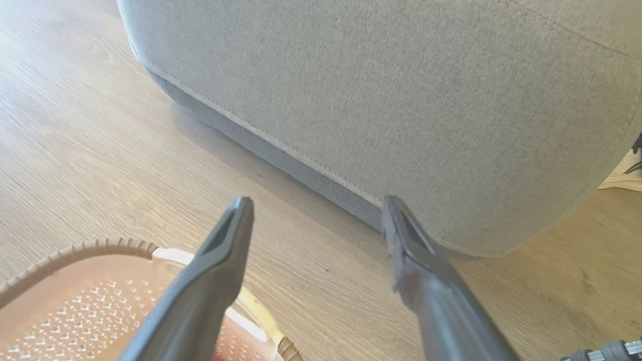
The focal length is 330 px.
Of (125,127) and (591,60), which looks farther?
(125,127)

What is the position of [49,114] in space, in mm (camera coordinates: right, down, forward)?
(-420, -102, 507)

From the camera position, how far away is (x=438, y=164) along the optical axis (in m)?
0.29

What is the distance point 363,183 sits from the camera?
361 mm

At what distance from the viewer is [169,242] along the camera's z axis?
0.42 metres

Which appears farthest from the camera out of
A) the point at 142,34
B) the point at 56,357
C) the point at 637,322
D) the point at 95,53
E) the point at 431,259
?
the point at 95,53

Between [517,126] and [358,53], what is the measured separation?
5.35 inches

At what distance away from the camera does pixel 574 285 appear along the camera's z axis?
512 millimetres

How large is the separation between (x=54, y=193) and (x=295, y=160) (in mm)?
320

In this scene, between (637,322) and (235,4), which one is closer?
(235,4)

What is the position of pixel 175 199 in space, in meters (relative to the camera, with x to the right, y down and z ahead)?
(-0.201, 0.026, 0.463)

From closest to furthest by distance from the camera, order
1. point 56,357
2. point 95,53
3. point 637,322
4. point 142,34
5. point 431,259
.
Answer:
1. point 431,259
2. point 56,357
3. point 142,34
4. point 637,322
5. point 95,53

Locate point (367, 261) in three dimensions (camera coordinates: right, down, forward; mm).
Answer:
(64, 112, 465)

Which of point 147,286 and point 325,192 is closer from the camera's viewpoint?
point 147,286

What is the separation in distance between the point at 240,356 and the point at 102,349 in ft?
0.44

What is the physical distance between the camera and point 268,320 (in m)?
0.23

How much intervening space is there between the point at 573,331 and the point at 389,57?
0.48 metres

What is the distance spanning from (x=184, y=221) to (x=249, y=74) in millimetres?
219

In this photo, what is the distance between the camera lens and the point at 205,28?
34.2cm

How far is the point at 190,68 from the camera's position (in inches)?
15.58

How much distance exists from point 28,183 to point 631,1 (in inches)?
26.26

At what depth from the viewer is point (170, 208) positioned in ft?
1.49

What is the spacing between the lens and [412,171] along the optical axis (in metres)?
0.31
